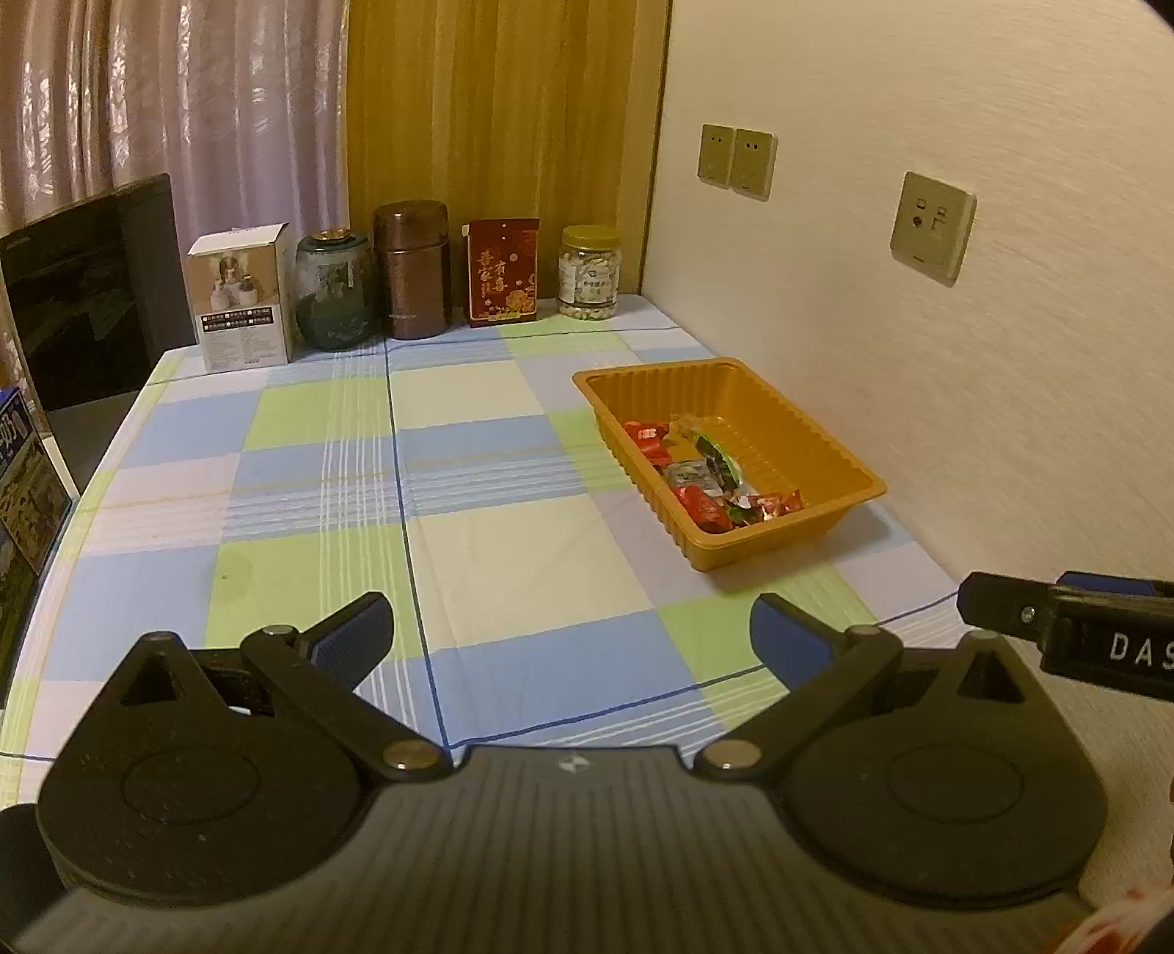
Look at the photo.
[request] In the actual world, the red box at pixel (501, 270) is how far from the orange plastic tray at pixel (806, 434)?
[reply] Around 0.489 m, point to point.
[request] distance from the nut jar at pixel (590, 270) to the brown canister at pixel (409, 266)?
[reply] Estimated: 0.272 m.
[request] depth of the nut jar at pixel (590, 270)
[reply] I'd estimate 0.806 m.
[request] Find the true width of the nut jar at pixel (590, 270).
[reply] Just about 0.096 m.
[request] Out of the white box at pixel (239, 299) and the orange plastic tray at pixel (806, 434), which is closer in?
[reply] The orange plastic tray is closest.
